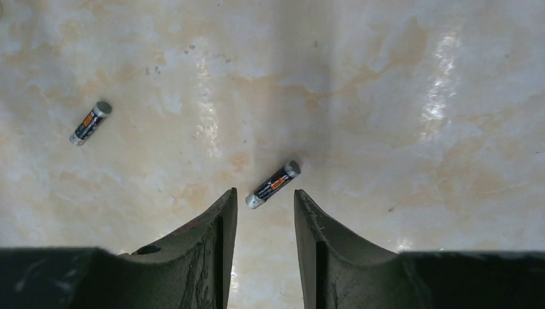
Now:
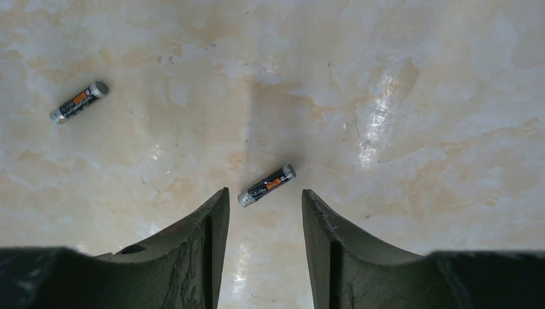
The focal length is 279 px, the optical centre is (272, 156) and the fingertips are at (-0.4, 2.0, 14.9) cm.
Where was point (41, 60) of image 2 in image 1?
[54, 90]
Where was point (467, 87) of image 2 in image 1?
[500, 41]
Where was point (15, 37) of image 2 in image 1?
[31, 72]
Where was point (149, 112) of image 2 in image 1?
[150, 125]
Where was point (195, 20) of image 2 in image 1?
[170, 25]
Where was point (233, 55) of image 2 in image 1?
[212, 53]
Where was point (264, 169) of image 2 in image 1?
[268, 168]
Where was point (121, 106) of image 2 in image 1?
[125, 122]
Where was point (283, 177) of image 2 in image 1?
[285, 175]
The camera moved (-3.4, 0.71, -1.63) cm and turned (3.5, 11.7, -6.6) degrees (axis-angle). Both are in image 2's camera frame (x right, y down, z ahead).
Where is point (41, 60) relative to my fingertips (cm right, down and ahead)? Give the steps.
In image 1: (54, 90)
Lens distortion: small
Corrected for the turn = (54, 90) rotated by (-3.5, -11.7, 6.6) degrees = (-41, 63)
Parallax in x = -41 − 41 = -82 px
Pixels from centre = -41 − 272 = -313 px
Depth = (focal length × move right − pixels from centre × move ahead) / parallax = (279 × (-3.4) − (-313) × (-1.63)) / (-82) = (-948.6 − 510.19) / (-82) = -1458.79 / (-82) = 17.8 cm
Right of the camera ≈ -15.0 cm
Down from the camera ≈ -6.2 cm
Offset = (right, down, depth) − fingertips = (-15.0, -6.2, 17.8) − (-0.4, 2.0, 14.9) = (-14.6, -8.2, 2.9) cm
Would the fingertips close on that exact spot? no
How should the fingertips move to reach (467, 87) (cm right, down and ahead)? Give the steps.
In image 1: (500, 41)
Lens distortion: small
Corrected for the turn = (500, 41) rotated by (-3.5, -11.7, 6.6) degrees = (423, 94)
Parallax in x = 423 − 467 = -44 px
Pixels from centre = 423 − 272 = 151 px
Depth = (focal length × move right − pixels from centre × move ahead) / parallax = (279 × (-3.4) − 151 × (-1.63)) / (-44) = (-948.6 − (-246.13)) / (-44) = -702.47 / (-44) = 16.0 cm
Right of the camera = (x − centre x) × depth / focal length = (467 − 272) × 16.0 / 279 = 11.2 cm
Down from the camera = (y − centre y) × depth / focal length = (87 − 156) × 16.0 / 279 = -4.0 cm
Offset = (right, down, depth) − fingertips = (11.2, -4.0, 16.0) − (-0.4, 2.0, 14.9) = (11.6, -6.0, 1.1) cm
Would the fingertips close on that exact spot? no
